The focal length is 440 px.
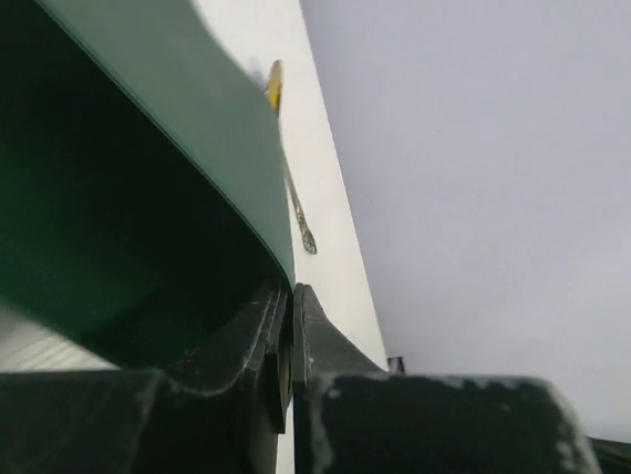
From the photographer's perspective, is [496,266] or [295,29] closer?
[295,29]

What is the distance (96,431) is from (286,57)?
1.683ft

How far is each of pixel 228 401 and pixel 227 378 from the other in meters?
0.03

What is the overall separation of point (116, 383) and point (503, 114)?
0.68 metres

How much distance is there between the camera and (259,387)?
0.206 feet

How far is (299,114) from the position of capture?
509 millimetres

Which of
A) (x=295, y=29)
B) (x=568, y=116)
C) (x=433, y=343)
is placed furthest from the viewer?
(x=433, y=343)

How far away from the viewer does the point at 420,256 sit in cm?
71.7

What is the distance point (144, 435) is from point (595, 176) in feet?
2.32

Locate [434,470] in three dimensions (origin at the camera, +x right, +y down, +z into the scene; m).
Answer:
(0.008, 0.016, 0.029)

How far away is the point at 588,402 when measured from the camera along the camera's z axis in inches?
27.77

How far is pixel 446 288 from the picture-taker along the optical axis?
0.72 m

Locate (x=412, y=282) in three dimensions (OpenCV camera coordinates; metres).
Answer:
(0.163, 0.078, 0.735)

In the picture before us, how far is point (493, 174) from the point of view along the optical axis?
645 millimetres

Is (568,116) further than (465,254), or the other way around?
(465,254)

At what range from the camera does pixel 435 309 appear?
2.416 feet

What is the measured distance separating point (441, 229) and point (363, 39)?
0.31 meters

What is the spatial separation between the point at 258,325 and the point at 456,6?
634mm

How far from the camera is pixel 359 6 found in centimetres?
63.3

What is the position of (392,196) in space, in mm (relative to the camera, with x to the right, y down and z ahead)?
(123, -65, 701)

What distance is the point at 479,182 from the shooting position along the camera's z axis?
0.66 m

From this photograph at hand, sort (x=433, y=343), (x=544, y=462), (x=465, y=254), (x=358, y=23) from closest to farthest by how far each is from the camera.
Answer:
1. (x=544, y=462)
2. (x=358, y=23)
3. (x=465, y=254)
4. (x=433, y=343)

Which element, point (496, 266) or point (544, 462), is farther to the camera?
point (496, 266)
